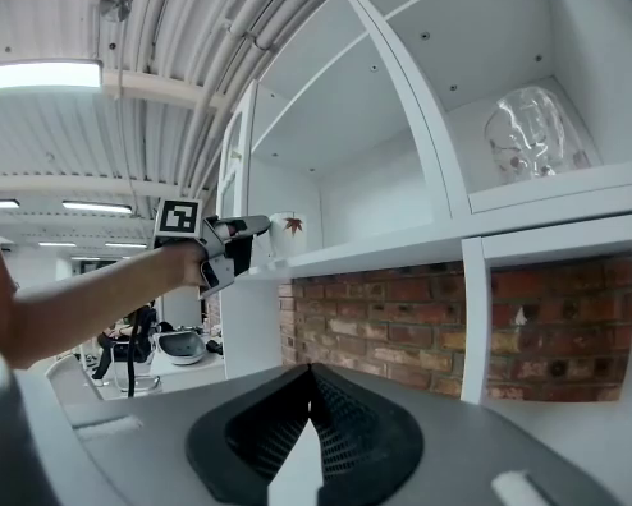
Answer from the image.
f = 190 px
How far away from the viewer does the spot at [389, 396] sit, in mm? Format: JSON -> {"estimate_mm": 65}
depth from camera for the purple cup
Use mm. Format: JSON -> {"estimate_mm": null}
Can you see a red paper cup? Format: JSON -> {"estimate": false}
